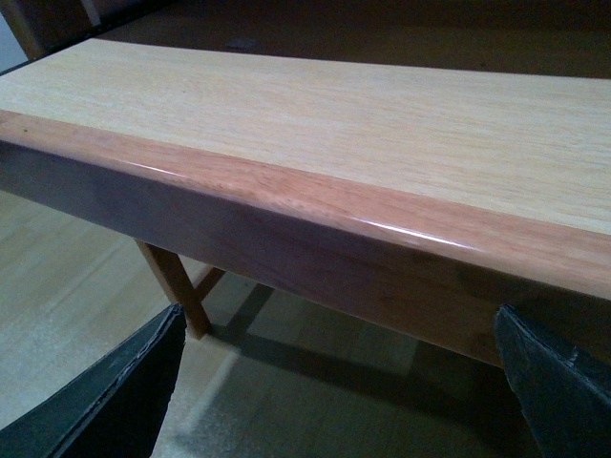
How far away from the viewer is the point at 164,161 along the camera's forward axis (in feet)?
0.475

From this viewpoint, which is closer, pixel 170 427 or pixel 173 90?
pixel 173 90

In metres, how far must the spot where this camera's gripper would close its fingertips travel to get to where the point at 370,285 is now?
0.026

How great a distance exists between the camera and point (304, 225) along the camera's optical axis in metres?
0.119

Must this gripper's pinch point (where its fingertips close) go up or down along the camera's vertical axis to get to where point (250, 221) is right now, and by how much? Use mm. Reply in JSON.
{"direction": "up", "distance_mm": 27}

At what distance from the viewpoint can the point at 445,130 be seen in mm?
172

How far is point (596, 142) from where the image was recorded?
15.4 centimetres

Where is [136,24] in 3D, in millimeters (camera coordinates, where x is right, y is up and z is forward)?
(-165, 203, 366)

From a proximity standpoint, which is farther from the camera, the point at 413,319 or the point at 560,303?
the point at 413,319

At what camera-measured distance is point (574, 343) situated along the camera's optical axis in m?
0.100

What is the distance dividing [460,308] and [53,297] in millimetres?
1327

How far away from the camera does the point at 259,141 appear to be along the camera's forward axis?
18.1 centimetres

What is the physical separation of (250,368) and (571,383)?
2.957ft

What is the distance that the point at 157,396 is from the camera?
85 mm

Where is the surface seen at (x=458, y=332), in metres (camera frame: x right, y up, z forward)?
(0.047, -0.031, 0.117)

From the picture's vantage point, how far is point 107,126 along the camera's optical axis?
8.29 inches

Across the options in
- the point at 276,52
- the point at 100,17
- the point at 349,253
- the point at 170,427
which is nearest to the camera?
the point at 349,253

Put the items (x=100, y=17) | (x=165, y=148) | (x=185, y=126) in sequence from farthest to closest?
(x=100, y=17)
(x=185, y=126)
(x=165, y=148)

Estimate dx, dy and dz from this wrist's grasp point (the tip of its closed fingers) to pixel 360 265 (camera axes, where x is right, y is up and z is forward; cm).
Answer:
(0.9, 1.2, 1.8)

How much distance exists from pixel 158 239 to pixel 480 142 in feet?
0.486

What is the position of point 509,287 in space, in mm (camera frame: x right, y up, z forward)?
(53, -14, 98)

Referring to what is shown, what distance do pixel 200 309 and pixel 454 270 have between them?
2.948 ft

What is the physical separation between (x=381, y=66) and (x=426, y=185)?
0.123 metres

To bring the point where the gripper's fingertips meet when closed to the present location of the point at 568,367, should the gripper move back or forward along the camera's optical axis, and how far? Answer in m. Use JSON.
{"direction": "back", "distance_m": 0.025}

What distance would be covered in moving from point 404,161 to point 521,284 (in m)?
0.076

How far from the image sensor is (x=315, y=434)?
0.783 metres
